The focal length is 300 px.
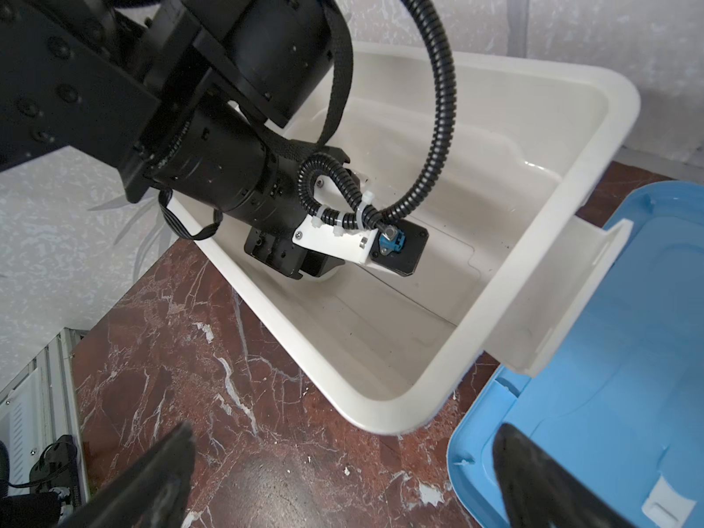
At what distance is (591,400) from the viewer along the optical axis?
24.8 centimetres

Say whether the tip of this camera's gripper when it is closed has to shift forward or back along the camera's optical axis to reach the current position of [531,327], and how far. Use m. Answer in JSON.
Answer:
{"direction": "forward", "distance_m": 0.064}

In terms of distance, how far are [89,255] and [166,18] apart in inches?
22.99

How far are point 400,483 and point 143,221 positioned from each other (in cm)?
59.6

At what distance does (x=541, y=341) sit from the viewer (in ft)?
0.502

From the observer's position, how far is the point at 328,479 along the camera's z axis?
29.1 centimetres

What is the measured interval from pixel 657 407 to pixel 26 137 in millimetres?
403

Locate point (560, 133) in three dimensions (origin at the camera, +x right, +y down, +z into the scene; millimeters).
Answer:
(143, -83, 211)

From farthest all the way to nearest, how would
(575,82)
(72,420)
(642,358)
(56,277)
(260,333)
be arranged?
(56,277) > (72,420) > (260,333) > (642,358) > (575,82)

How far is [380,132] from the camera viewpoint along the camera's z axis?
359 mm

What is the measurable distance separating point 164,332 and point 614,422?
54.7cm

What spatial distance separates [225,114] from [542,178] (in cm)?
23.5

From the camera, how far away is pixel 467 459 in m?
0.259

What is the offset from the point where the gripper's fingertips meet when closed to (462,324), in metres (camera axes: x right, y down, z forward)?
(0.058, -0.023, 0.052)

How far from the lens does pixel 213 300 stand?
0.451 m

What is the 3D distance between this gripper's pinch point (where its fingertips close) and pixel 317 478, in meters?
0.253

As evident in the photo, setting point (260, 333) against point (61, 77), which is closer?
point (61, 77)

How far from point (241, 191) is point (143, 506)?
0.477 ft

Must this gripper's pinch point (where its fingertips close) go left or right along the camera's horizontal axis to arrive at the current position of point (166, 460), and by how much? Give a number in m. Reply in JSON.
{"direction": "left", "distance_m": 0.044}

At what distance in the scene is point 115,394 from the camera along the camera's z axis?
17.22 inches

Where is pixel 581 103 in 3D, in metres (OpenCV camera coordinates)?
(0.141, -0.092, 0.190)

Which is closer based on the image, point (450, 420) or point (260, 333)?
point (450, 420)

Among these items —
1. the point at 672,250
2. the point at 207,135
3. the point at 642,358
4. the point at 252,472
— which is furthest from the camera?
the point at 252,472

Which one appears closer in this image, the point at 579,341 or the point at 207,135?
the point at 207,135

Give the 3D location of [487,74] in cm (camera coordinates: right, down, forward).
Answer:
(9.7, -12.8, 22.0)

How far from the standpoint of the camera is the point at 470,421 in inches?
10.50

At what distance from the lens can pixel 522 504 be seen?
8.0cm
